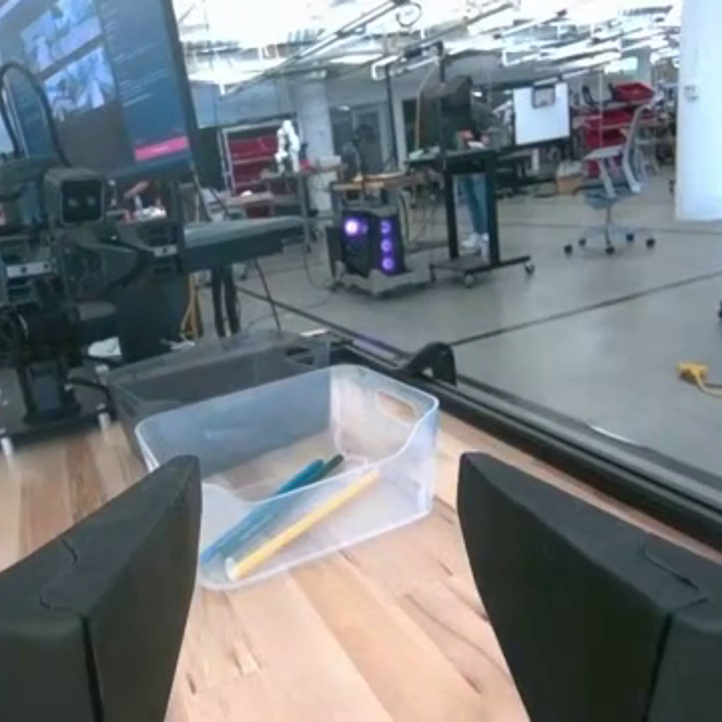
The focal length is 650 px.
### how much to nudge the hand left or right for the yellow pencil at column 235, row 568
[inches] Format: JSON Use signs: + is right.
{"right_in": -1.2}

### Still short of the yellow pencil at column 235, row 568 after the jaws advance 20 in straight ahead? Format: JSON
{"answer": false}

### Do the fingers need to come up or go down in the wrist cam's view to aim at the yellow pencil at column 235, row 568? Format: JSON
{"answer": "down"}

